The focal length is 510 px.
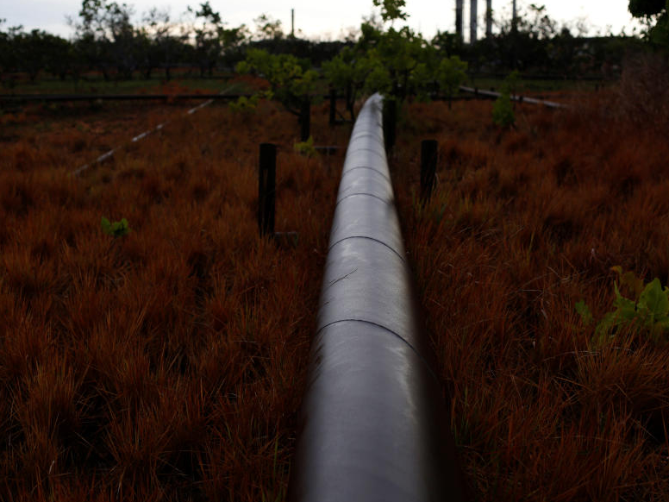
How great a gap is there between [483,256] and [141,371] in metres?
1.63

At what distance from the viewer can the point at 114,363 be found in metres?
1.80

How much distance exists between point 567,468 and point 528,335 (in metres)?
0.87

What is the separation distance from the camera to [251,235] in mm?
3060

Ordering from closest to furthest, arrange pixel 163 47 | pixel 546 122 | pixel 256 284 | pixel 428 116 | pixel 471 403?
pixel 471 403, pixel 256 284, pixel 546 122, pixel 428 116, pixel 163 47

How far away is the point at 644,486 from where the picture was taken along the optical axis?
1.30 meters

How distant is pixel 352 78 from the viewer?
7.67 m

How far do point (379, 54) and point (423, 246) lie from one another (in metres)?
5.00

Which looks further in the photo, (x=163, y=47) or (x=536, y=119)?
(x=163, y=47)

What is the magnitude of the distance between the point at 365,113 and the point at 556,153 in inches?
87.4

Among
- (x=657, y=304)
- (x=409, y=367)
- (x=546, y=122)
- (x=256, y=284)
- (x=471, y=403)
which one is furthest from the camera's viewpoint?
(x=546, y=122)

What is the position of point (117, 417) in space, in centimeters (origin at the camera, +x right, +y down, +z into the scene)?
(-68, 52, 164)

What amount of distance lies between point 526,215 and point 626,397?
5.91 feet

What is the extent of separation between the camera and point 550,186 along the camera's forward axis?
3737 millimetres

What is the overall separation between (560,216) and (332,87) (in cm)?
627

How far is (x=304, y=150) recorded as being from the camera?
592 centimetres

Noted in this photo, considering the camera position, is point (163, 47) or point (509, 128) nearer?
point (509, 128)

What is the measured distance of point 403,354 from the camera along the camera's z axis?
1.26 metres

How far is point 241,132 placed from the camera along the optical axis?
28.0 feet

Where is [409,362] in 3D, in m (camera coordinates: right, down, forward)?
(0.18, 0.27, 1.24)

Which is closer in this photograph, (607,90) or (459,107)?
(607,90)

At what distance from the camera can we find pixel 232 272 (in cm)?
264

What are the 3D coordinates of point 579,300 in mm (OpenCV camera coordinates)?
(1023, 207, 2054)
